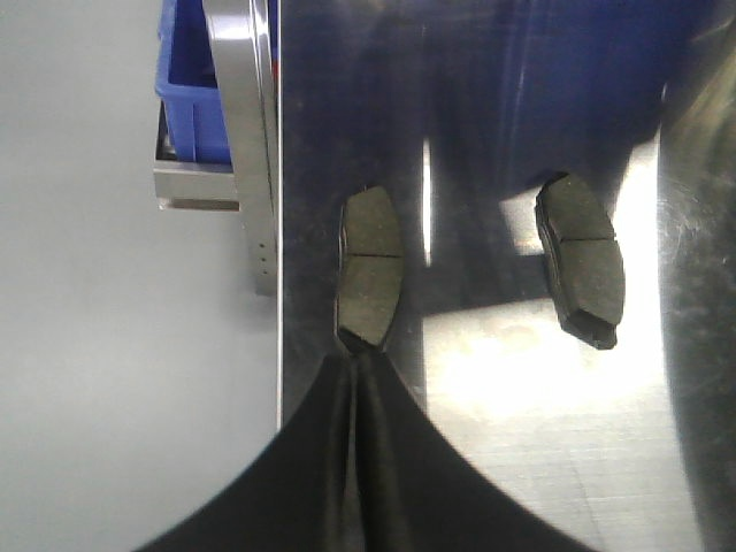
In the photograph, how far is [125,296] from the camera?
1149 mm

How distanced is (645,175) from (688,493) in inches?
7.64

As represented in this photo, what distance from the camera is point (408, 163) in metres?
0.358

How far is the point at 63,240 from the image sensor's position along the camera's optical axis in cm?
120.7

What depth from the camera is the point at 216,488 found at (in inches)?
38.36

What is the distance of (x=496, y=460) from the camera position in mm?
273

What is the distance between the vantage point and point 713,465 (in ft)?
0.919

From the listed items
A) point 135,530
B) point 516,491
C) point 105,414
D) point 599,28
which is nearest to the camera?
point 516,491

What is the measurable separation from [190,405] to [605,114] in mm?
891

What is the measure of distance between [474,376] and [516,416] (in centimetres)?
2.8

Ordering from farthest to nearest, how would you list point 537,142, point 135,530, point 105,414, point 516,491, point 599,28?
1. point 105,414
2. point 135,530
3. point 599,28
4. point 537,142
5. point 516,491

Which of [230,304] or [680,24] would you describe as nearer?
[680,24]

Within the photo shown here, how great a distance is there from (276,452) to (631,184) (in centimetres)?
34.9

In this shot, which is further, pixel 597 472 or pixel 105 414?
pixel 105 414

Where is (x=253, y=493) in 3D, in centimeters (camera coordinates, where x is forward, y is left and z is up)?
(6.9, 1.2, -2.9)

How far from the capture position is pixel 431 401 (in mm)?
284

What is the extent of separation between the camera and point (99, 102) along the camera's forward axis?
1.422 metres

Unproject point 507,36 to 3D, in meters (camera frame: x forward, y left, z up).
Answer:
(0.429, -0.116, 0.164)

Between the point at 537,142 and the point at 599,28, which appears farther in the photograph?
the point at 599,28

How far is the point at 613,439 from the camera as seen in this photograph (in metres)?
0.283

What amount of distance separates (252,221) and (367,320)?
61.8 cm

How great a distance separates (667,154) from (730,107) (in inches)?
3.05

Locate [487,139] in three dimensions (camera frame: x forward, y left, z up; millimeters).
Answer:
(374, -88, 75)
